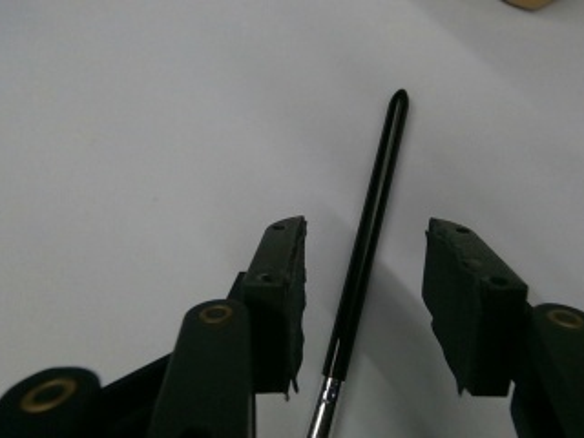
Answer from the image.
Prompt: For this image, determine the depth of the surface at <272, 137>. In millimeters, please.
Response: 149 millimeters

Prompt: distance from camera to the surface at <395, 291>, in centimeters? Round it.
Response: 13 centimeters

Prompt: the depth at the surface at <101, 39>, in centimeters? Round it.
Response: 17 centimeters

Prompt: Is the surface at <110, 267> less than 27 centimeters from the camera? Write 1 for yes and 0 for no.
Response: 1

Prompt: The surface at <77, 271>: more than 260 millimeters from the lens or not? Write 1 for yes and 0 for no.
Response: 0

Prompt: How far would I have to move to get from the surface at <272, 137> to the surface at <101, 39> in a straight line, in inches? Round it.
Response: 3 inches

